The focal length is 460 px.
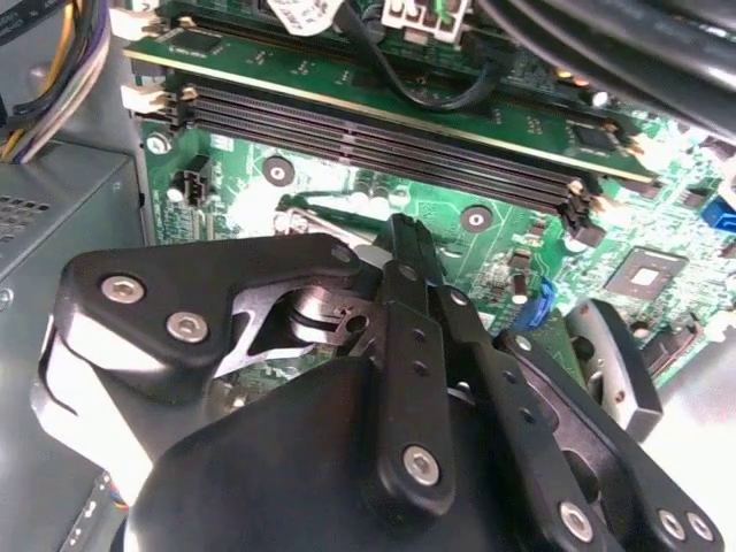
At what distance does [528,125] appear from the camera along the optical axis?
122 millimetres

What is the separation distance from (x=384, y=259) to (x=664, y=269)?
0.118 meters

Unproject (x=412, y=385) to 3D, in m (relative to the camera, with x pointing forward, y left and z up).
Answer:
(0.078, -0.008, -0.019)

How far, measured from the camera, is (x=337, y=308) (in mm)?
113

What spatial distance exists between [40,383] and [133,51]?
0.247 feet

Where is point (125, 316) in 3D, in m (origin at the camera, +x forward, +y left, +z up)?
(0.069, 0.037, -0.007)

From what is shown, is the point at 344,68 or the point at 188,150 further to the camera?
the point at 188,150

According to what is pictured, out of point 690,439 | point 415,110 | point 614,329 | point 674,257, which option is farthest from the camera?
point 690,439

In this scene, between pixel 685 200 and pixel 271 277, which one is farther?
pixel 685 200

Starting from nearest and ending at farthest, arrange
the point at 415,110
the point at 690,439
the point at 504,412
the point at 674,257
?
the point at 504,412, the point at 415,110, the point at 674,257, the point at 690,439

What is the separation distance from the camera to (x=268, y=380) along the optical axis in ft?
0.826

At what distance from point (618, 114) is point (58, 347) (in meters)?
0.154

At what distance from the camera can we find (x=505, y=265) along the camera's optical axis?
0.596 feet

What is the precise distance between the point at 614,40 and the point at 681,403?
0.698 ft

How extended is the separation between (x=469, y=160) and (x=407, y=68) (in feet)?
0.115

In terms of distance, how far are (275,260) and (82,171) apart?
10.8 centimetres

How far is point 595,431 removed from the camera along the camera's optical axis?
10.0 cm

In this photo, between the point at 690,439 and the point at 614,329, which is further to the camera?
the point at 690,439

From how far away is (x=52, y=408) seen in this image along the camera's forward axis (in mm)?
78

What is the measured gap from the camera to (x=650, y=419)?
12.7 centimetres

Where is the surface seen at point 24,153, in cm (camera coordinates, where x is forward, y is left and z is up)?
(15.3, 11.7, 4.1)

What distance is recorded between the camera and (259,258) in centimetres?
9.7

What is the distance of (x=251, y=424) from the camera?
69 millimetres
